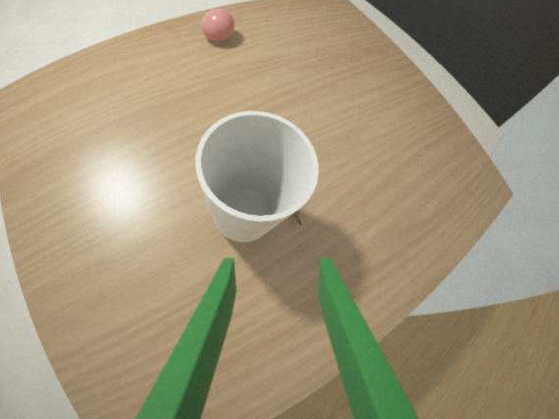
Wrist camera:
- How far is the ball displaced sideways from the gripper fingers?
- 66 mm left
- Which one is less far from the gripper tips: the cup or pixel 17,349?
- The cup
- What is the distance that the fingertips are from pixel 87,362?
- About 193 mm
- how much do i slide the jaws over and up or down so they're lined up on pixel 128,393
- 113 mm left / 139 mm down
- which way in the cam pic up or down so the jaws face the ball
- Up
